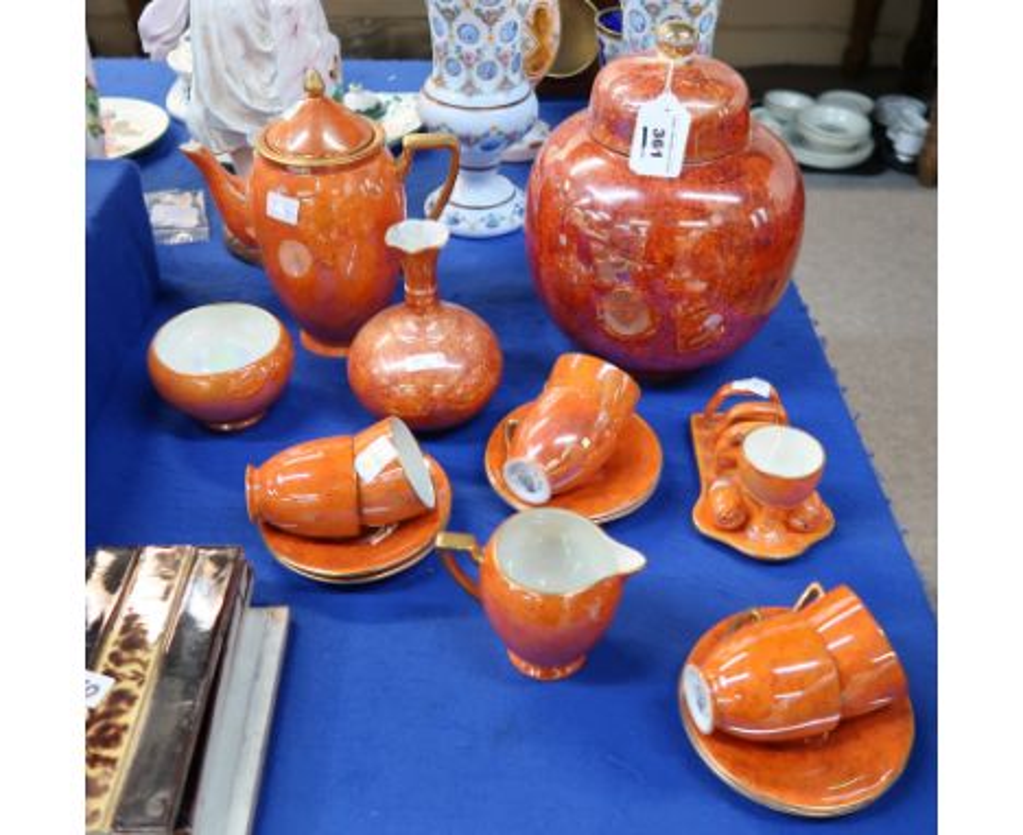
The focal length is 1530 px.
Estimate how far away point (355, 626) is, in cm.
89.9
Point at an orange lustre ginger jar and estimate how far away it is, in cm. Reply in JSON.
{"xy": [665, 228], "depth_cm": 95.1}
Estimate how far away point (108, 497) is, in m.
0.974
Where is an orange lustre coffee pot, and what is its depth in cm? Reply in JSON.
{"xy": [322, 210], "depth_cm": 99.0}
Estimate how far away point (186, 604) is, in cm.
83.3
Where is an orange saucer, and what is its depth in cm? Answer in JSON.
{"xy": [807, 761], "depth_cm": 81.7}
